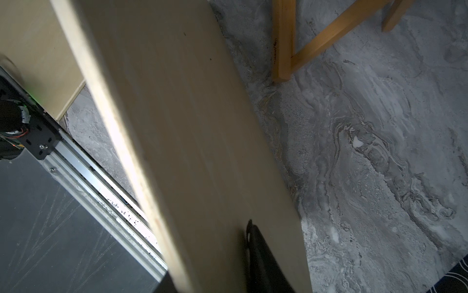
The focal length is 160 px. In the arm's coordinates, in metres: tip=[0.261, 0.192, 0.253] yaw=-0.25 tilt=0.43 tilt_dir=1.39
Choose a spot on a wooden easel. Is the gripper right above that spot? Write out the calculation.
Wooden easel: at (288, 61)
Spot straight below the gripper: (227, 237)
Offset right in the picture ≈ 0.098 m
Offset up in the picture ≈ 0.179 m
Picture right, in the arm's axes = (cos(yaw), sin(yaw)) = (cos(-0.25), sin(-0.25)) = (0.969, -0.247)
Picture up, in the arm's axes = (-sin(yaw), cos(yaw)) = (0.247, 0.969)
Move = offset right × picture right + offset up × picture up = 0.098 × (0.969, -0.247) + 0.179 × (0.247, 0.969) = (0.139, 0.149) m
New position = tip + move = (0.261, 0.192) + (0.139, 0.149) = (0.400, 0.341) m
Distance to move = √(0.139² + 0.149²) = 0.204 m
Lined up (within 0.02 m)? 0.204 ≥ 0.02, so no
